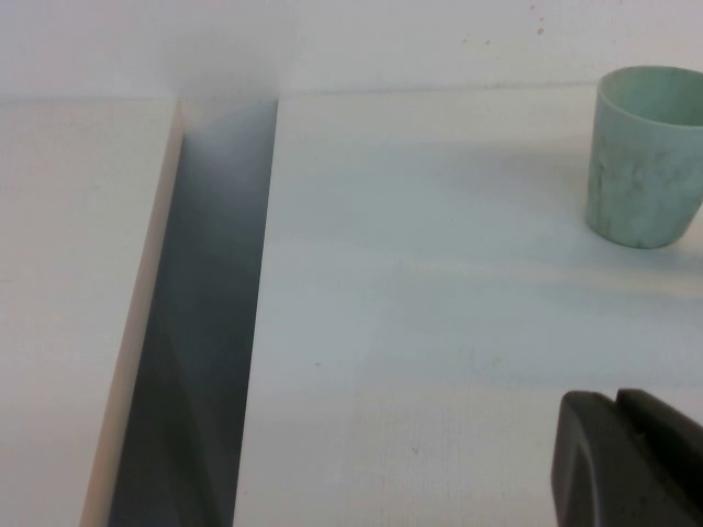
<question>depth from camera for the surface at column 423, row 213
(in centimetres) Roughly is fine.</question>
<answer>The surface at column 423, row 213 sits about 45cm away.</answer>
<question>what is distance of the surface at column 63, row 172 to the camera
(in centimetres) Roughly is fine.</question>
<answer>Roughly 50cm.</answer>
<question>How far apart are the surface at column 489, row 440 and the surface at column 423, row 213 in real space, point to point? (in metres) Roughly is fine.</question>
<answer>Looks like 0.19m.</answer>
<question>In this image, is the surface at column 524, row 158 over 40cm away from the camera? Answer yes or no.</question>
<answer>Yes.</answer>
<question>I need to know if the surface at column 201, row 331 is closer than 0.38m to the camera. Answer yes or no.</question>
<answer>No.</answer>
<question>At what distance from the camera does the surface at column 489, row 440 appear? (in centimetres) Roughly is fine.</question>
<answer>Maybe 30cm.</answer>
